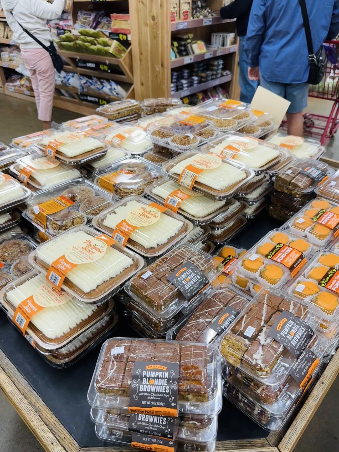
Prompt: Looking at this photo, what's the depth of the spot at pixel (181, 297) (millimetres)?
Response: 728 mm.

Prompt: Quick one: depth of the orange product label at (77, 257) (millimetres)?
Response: 747 mm.

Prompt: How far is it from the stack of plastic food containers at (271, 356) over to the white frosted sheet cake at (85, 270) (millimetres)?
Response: 329 mm.

